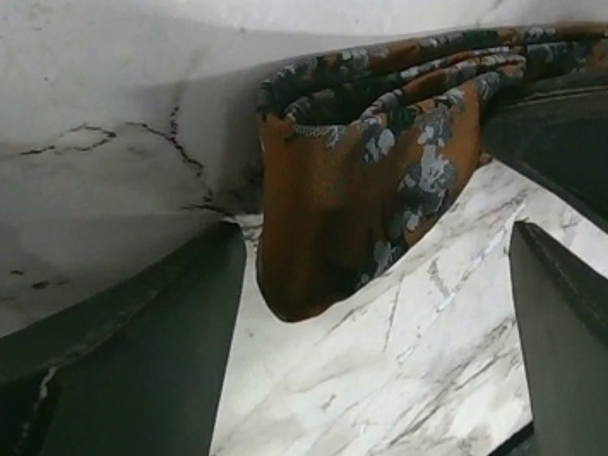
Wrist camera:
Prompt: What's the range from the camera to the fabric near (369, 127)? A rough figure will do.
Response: Approximately 13 centimetres.

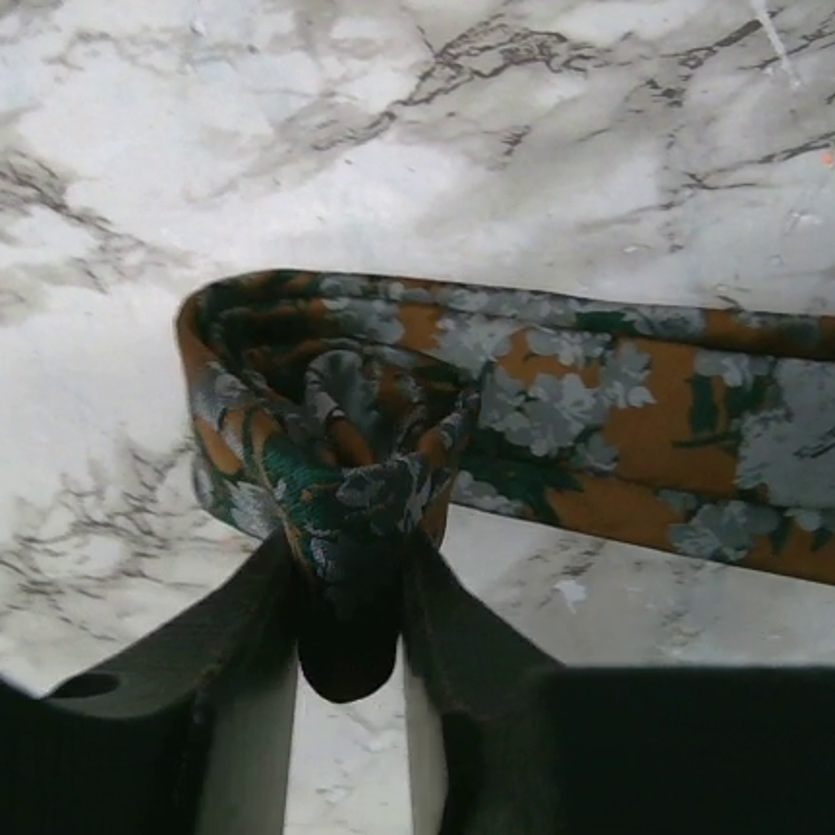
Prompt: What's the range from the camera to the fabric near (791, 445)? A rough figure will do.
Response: Approximately 16 centimetres.

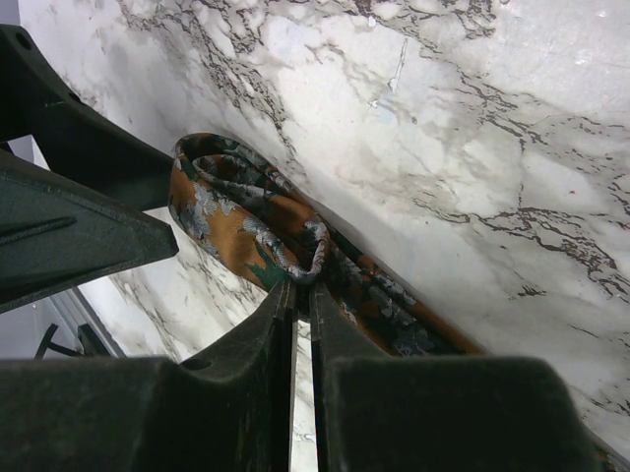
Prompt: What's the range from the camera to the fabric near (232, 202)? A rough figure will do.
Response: Approximately 16 centimetres.

